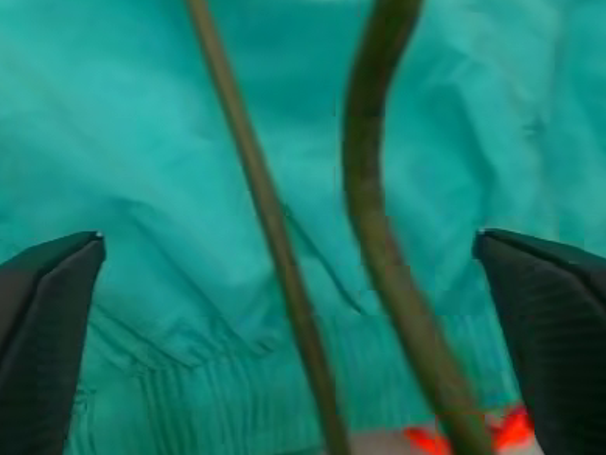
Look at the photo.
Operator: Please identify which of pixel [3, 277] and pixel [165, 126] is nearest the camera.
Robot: pixel [3, 277]
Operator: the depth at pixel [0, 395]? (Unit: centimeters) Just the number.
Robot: 6.1
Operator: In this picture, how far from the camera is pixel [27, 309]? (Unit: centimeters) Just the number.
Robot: 6.9
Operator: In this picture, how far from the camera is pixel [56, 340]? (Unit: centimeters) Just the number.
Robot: 7.7
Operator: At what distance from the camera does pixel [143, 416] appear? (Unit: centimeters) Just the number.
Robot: 12.6
